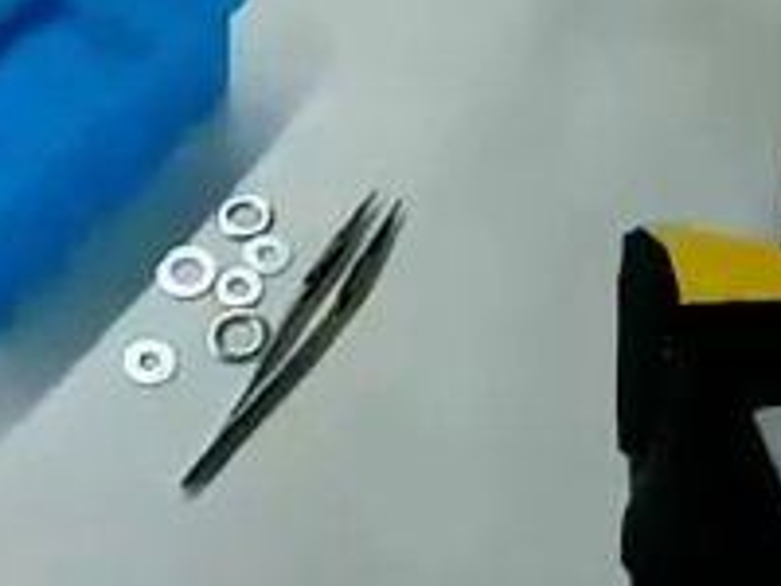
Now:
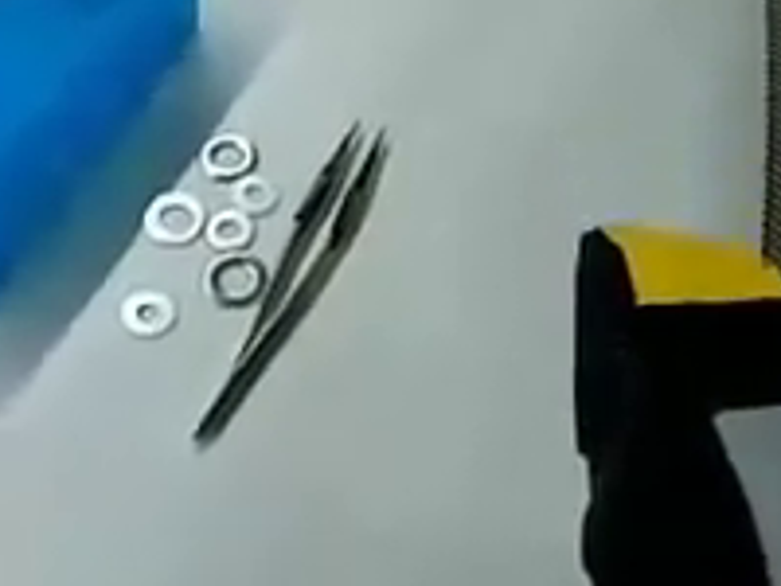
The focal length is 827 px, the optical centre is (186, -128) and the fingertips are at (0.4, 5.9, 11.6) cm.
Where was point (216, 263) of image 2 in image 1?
[222, 319]
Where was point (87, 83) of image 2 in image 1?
[111, 134]
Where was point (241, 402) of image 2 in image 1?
[232, 453]
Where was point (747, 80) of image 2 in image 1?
[772, 169]
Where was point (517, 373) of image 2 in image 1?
[535, 428]
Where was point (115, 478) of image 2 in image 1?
[114, 515]
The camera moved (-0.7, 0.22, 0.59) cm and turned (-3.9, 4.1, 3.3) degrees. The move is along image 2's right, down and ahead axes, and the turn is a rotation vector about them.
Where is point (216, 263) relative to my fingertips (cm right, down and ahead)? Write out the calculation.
Match in image 1: (222, 319)
Lens distortion: too large to triangulate
Depth: about 23.4 cm
Right of the camera: about 0.9 cm
Down from the camera: about 12.0 cm
From the fingertips = (right, down, depth) - fingertips = (0.9, 12.0, 23.4) - (0.4, 5.9, 11.6) = (0.5, 6.1, 11.8) cm
Is that point where the fingertips would close? no
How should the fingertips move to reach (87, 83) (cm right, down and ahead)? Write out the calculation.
Match in image 1: (111, 134)
Lens distortion: small
With the camera's turn undone = (111, 134) rotated by (3.9, -4.1, -3.3) degrees = (66, 81)
Shift in x = 66 - 87 = -21 px
Pixels from centre = 66 - 186 = -120 px
Depth = (focal length * move right - pixels from centre * move ahead) / shift = (827 * (-0.7) - (-120) * 0.59) / (-21) = (-578.9 - (-70.8)) / (-21) = -508.1 / (-21) = 24.2 cm
Right of the camera: about -3.0 cm
Down from the camera: about 6.4 cm
From the fingertips = (right, down, depth) - fingertips = (-3.0, 6.4, 24.2) - (0.4, 5.9, 11.6) = (-3.4, 0.5, 12.6) cm
Is that point where the fingertips would close? no
